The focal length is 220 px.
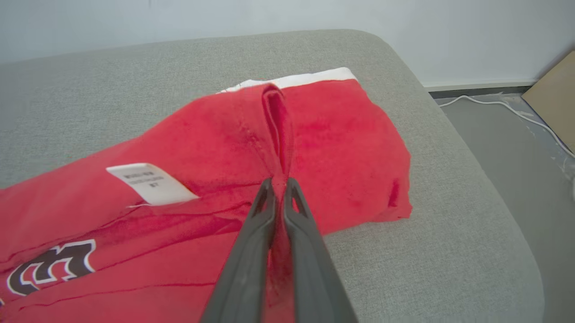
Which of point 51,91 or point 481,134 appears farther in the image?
point 481,134

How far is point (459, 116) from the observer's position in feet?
2.766

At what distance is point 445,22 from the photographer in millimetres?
567

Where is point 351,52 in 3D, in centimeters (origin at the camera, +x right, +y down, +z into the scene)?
(10.7, -18.0, 36.3)

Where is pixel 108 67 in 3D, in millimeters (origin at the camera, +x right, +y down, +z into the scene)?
(-249, -129, 297)

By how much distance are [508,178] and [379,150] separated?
31.44 inches

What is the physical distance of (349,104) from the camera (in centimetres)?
22.2

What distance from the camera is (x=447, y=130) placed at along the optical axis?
0.282 meters

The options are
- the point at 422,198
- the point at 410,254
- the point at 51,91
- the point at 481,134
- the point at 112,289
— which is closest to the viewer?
the point at 112,289

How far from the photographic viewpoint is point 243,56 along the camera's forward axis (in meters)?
0.326

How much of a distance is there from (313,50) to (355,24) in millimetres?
263

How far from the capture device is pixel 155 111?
25.1 cm

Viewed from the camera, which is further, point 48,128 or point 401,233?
point 48,128

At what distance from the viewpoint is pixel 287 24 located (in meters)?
0.498

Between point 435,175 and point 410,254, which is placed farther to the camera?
point 435,175

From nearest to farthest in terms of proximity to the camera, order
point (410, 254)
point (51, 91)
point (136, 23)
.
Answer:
1. point (410, 254)
2. point (51, 91)
3. point (136, 23)

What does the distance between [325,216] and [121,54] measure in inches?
14.86

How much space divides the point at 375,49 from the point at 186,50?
313 mm

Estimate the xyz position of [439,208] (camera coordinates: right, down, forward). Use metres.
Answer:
(0.154, 0.048, 0.219)

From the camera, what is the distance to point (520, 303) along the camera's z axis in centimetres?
17.6

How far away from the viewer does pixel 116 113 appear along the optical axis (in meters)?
0.246

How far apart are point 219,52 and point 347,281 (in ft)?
1.113

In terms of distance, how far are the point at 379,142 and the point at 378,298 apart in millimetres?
132
